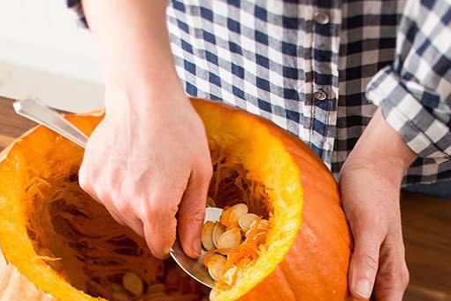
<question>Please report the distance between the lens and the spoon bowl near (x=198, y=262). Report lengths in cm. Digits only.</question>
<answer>81.8</answer>
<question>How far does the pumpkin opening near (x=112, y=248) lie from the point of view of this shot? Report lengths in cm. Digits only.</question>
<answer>88.5</answer>
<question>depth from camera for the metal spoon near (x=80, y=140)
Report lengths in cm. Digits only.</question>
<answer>80.2</answer>
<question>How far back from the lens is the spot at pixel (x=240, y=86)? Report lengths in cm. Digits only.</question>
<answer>99.6</answer>
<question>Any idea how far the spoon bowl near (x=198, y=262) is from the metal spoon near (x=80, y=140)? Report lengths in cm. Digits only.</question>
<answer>11.8</answer>
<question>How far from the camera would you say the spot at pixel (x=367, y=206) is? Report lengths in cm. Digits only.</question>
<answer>82.5</answer>
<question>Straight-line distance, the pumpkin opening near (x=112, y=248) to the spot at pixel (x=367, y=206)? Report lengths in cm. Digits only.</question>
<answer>19.6</answer>
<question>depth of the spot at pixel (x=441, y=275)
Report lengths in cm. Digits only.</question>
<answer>90.3</answer>
